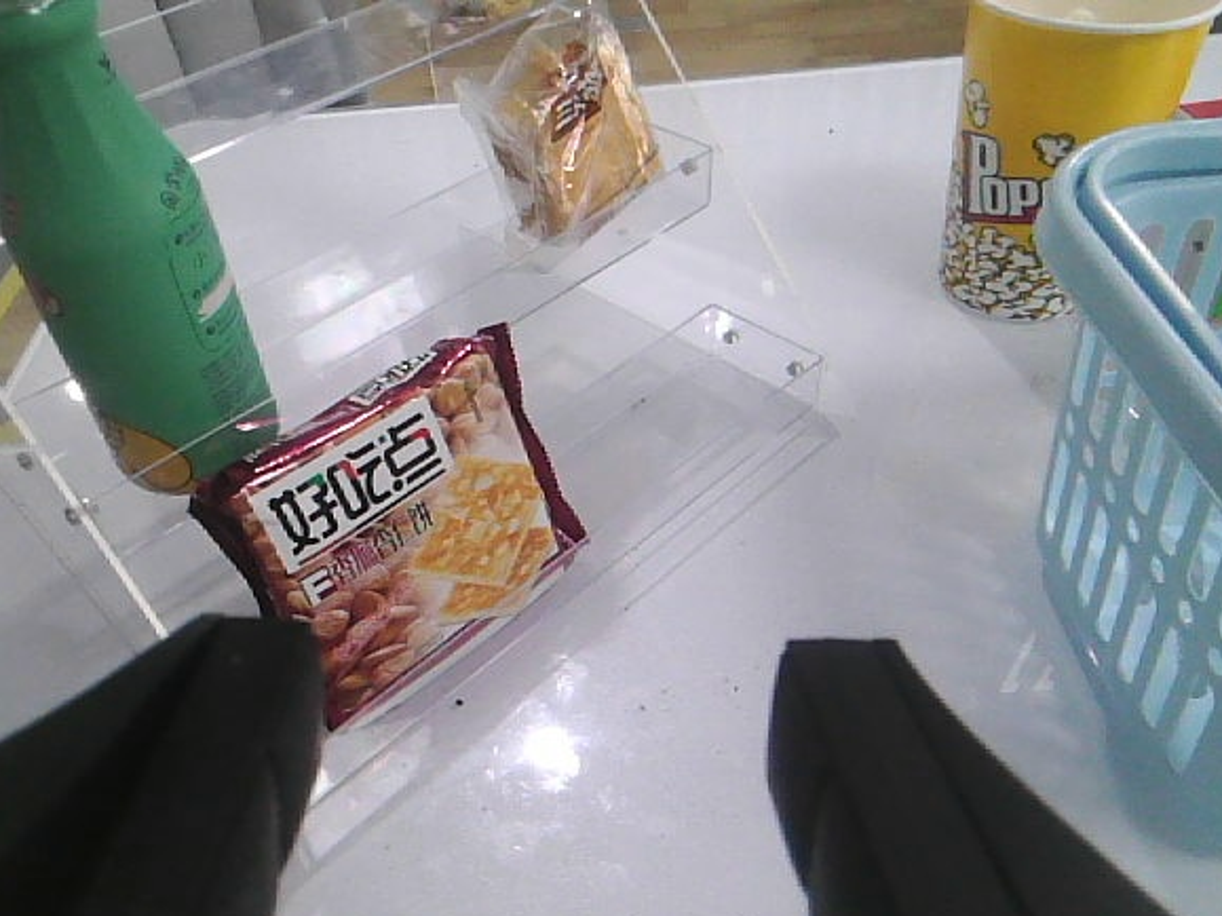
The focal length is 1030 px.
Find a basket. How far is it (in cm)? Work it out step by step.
Location: (1102, 522)
Endpoints: (1134, 129), (1134, 746)
Size in the image = 746 - 129 = 617 px
Actual size ≈ 23.0 cm
Depth = focal length * actual size / size in the image = 1030 * 23.0 / 617 = 38.4 cm
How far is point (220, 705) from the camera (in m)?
0.096
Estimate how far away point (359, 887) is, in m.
0.391
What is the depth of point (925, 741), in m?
0.092
